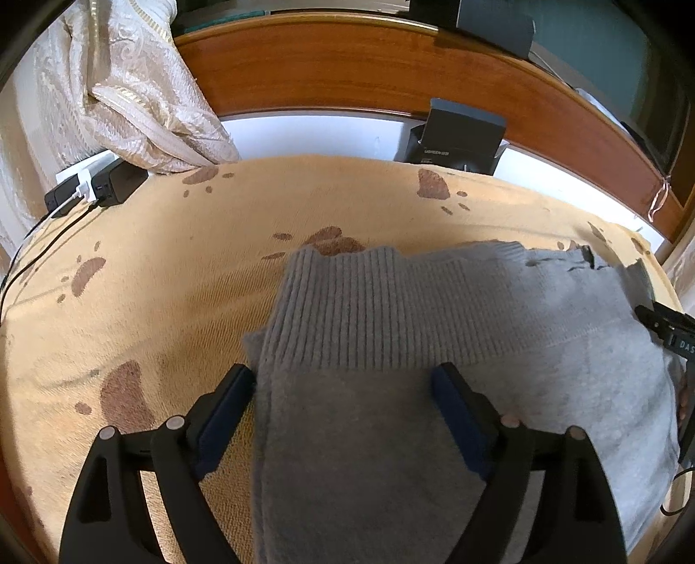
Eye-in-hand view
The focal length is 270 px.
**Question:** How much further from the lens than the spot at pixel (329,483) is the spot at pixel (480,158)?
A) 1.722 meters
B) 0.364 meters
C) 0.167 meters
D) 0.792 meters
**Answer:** C

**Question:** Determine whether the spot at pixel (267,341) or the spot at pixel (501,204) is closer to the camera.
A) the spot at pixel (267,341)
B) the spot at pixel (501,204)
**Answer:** A

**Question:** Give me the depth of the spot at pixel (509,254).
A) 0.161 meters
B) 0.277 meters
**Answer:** A

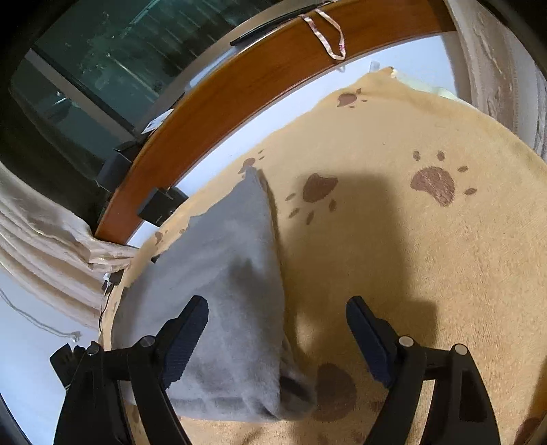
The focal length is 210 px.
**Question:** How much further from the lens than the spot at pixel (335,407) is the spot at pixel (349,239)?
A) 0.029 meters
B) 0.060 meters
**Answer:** B

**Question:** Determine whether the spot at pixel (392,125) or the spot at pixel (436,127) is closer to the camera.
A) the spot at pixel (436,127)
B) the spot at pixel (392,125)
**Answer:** A

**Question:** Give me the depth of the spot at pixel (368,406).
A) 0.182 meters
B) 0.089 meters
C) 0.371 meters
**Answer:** B

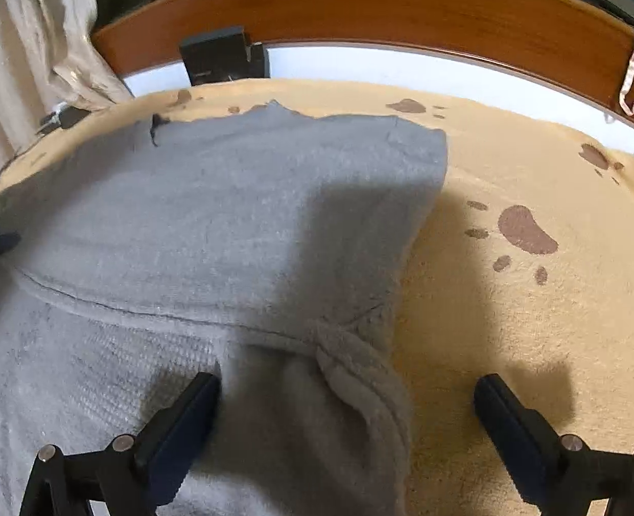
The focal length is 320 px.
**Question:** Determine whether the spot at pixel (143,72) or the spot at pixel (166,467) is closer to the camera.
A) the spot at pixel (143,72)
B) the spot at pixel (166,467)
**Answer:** B

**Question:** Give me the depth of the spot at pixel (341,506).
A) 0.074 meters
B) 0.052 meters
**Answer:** A

